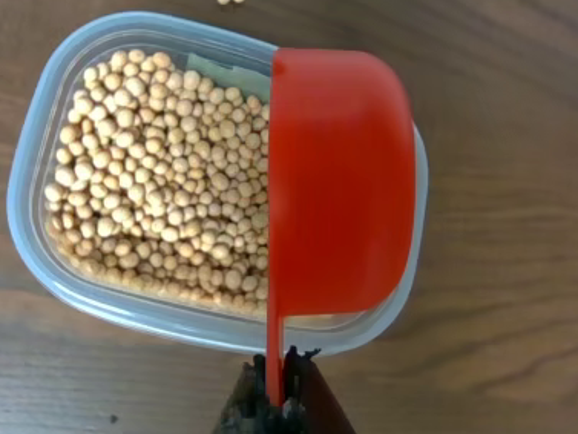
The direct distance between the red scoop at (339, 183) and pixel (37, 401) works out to two hundred six millimetres.
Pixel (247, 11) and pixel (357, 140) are two hundred seventeen millimetres apart.
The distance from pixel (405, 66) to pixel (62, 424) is two hundred seventy-four millimetres.
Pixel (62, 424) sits two hundred twenty-eight millimetres from the camera.
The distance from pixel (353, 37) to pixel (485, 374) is two hundred eighteen millimetres.
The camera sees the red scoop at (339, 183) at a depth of ninety-three millimetres.
